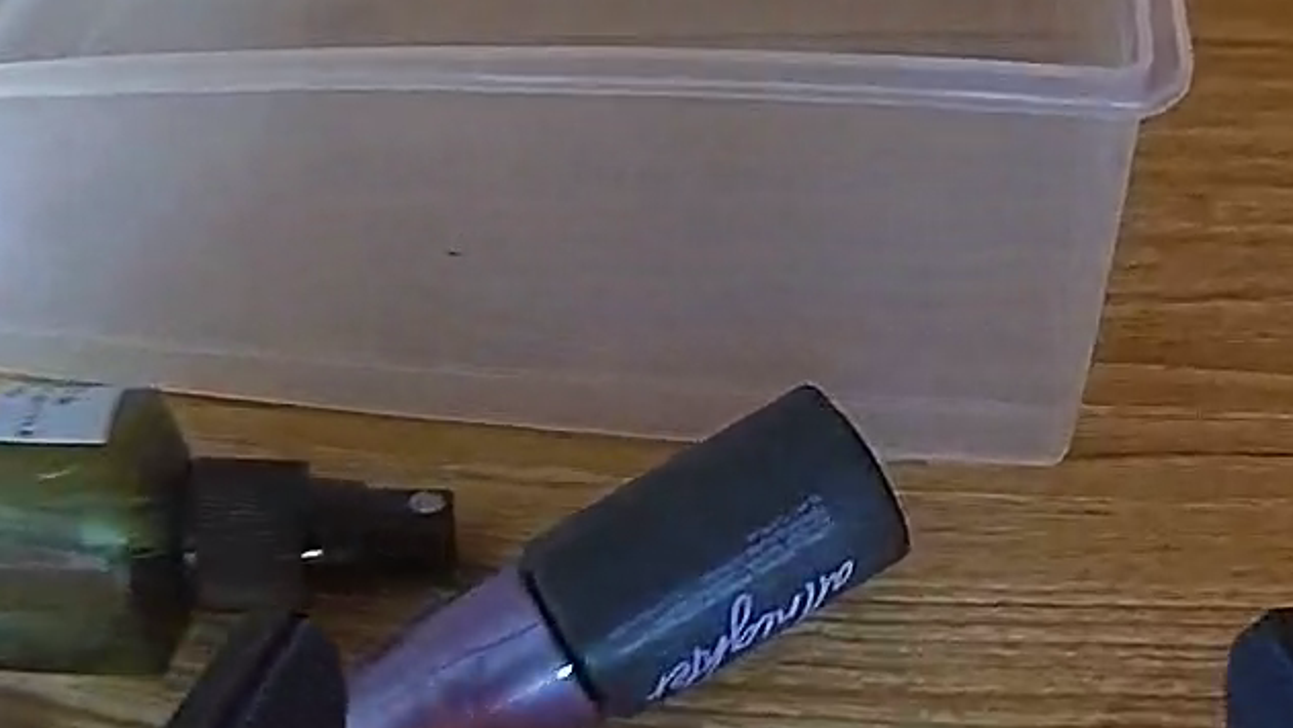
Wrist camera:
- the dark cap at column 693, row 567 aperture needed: 2.5 centimetres
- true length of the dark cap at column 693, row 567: 4.3 centimetres
